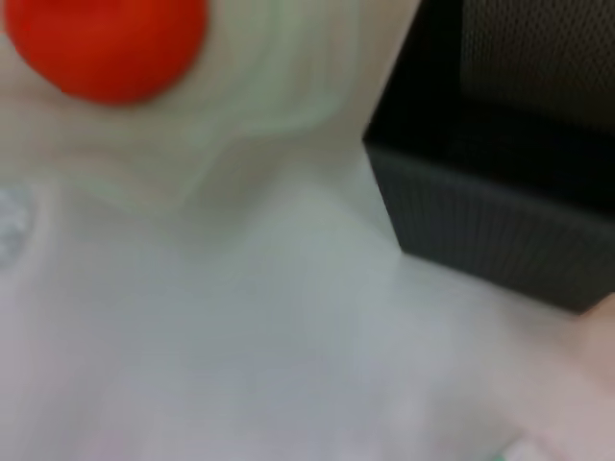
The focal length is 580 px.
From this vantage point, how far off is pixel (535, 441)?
roughly 21.3 centimeters
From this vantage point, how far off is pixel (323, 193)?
roughly 25.2 centimeters
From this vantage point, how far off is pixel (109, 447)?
roughly 24.9 centimeters
